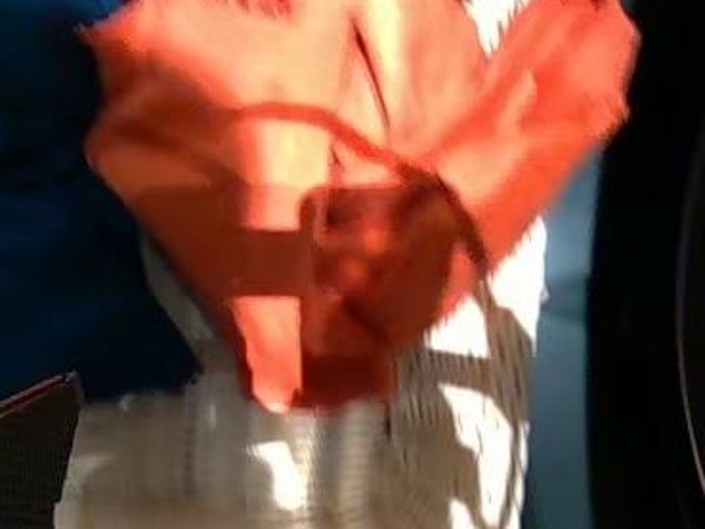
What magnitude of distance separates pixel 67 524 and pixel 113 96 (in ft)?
0.51

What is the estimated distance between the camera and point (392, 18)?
25.3cm

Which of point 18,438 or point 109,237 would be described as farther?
point 109,237

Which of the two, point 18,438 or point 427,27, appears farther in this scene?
point 427,27

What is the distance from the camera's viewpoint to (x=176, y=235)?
0.25 metres

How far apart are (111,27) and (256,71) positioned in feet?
0.16

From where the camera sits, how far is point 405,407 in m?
0.28

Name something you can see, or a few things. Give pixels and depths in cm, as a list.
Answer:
- coral-red garment (339, 193): 24.9 cm

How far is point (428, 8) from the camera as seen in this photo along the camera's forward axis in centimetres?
25.7

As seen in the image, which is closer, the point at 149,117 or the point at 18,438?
the point at 18,438

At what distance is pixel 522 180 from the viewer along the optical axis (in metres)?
0.24

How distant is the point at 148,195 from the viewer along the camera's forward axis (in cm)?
25.0

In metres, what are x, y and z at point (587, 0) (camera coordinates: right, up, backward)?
(0.074, 0.083, -0.244)

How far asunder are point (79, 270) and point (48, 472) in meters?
0.17

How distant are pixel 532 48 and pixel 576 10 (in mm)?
17

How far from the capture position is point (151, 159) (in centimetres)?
25.0

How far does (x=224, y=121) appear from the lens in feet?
0.81

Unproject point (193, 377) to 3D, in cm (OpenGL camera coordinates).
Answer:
(-5.9, -4.2, -27.5)
